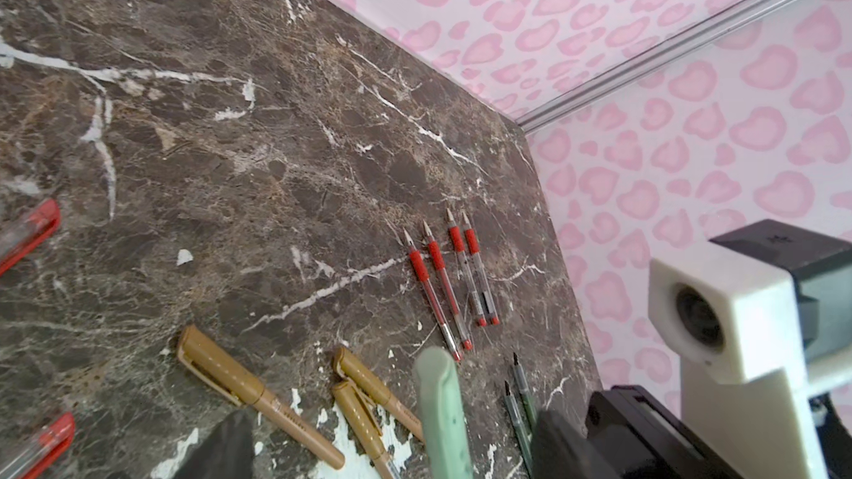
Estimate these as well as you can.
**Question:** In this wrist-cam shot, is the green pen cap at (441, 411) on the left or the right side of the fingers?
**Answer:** Right

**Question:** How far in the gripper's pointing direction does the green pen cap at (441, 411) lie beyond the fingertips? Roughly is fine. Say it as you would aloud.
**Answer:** Two centimetres

